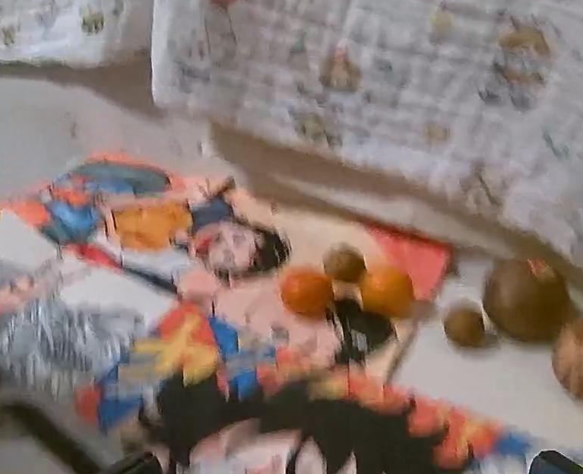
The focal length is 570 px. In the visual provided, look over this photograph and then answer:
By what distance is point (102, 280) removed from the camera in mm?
385

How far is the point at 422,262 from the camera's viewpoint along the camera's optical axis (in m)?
0.427

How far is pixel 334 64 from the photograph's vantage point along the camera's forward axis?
1.286ft

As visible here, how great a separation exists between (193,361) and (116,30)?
311 mm

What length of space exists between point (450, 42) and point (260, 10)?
134 millimetres

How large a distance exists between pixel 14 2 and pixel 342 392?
21.82 inches

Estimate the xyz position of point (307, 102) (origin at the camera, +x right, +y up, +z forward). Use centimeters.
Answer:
(1.0, 9.8, 40.8)

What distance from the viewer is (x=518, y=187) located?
1.175 feet

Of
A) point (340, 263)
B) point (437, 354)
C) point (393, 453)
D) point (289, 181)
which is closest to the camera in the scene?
point (393, 453)

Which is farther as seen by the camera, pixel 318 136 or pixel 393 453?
pixel 318 136

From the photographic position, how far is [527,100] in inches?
13.27

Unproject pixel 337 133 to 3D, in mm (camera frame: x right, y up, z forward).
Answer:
(32, 75, 408)

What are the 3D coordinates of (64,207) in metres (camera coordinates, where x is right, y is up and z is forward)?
(-0.198, 0.030, 0.470)

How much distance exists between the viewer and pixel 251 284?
0.404 metres

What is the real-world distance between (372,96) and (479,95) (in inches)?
2.97

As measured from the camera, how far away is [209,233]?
1.512 ft

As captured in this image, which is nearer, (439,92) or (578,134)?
(578,134)

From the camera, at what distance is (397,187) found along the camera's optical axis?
0.414 metres

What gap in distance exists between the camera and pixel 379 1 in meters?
0.362

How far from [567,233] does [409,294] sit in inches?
4.53

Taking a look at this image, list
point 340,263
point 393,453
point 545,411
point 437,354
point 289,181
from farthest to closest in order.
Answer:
point 289,181, point 340,263, point 437,354, point 545,411, point 393,453

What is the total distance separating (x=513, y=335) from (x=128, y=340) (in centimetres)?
25.0

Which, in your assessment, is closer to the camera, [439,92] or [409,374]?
[409,374]
